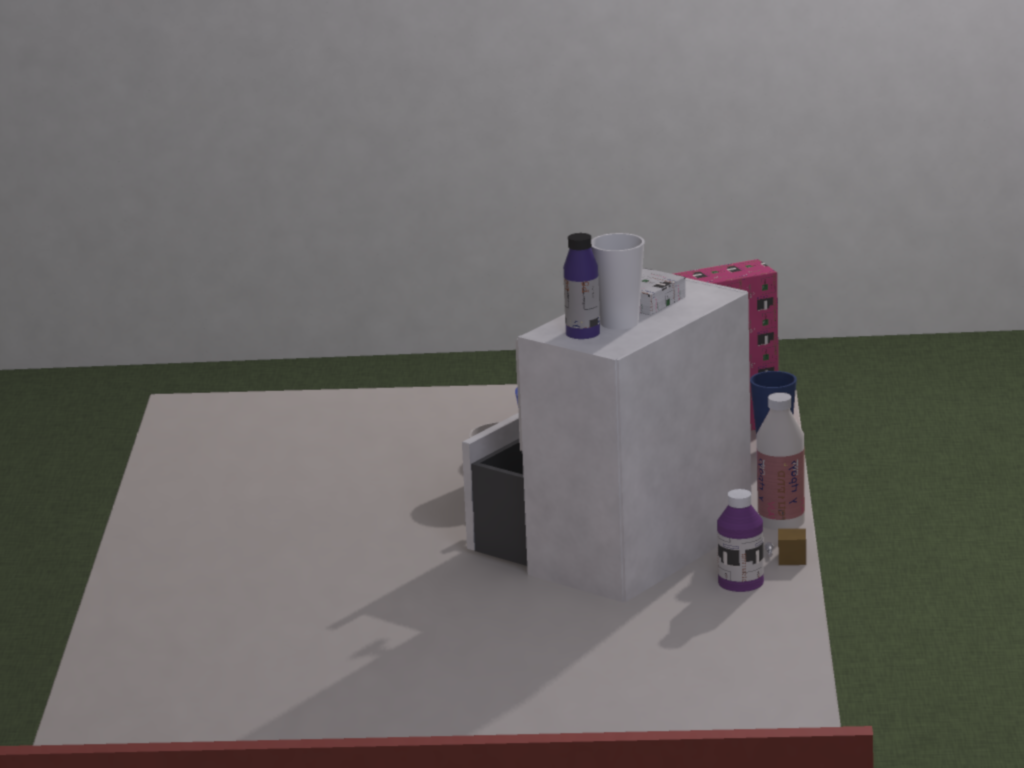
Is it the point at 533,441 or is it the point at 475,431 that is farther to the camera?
the point at 475,431

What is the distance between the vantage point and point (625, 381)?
4.333 meters

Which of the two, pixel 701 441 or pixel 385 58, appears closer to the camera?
pixel 701 441

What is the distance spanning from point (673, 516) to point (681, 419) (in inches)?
5.10

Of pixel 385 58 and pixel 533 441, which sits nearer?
pixel 533 441

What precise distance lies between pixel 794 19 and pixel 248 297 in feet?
4.331

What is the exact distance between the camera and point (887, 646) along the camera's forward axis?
20.079 feet

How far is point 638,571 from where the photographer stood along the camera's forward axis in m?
4.442

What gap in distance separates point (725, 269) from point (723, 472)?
1.443ft

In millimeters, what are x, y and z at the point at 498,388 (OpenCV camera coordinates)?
(-20, 7, 5142)

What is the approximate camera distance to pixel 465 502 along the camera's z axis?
456.4 cm

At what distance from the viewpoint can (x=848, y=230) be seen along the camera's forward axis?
746.1cm

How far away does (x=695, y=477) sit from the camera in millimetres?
4505

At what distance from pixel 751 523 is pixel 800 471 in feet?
0.687

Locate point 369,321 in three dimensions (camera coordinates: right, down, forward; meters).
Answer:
(-0.310, -0.136, 7.532)

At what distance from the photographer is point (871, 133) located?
7381 millimetres

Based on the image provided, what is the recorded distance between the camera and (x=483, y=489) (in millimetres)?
4539
